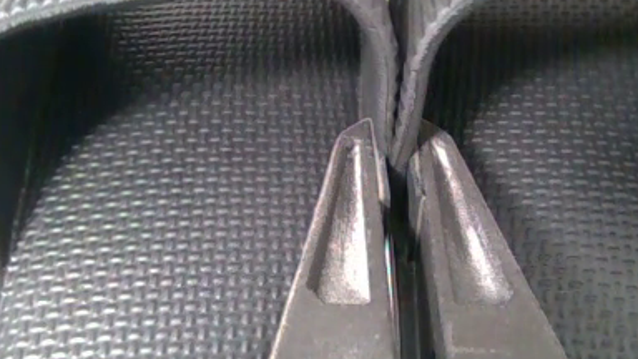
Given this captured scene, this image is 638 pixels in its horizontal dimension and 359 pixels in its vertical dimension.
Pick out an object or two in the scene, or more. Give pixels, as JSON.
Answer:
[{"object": "black slippers", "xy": [376, 152]}]

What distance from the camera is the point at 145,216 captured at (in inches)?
7.72

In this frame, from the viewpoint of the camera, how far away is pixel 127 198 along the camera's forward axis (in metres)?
0.200

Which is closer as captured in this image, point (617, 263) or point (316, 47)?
point (617, 263)

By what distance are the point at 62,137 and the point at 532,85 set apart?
0.593ft

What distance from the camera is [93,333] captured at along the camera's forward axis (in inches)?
5.87

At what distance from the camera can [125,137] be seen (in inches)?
8.39

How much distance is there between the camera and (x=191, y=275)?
16.8cm

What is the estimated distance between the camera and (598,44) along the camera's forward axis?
0.204 m

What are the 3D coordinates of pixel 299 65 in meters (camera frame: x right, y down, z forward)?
(-0.007, -0.046, 0.217)

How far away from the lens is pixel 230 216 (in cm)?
18.7

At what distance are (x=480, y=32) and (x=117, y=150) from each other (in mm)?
148

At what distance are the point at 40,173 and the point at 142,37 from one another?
0.069 meters

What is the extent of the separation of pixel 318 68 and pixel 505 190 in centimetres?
8.6

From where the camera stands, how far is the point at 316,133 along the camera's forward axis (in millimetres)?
204

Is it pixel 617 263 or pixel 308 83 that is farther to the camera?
pixel 308 83

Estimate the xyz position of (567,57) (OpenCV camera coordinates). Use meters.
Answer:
(0.096, -0.047, 0.203)
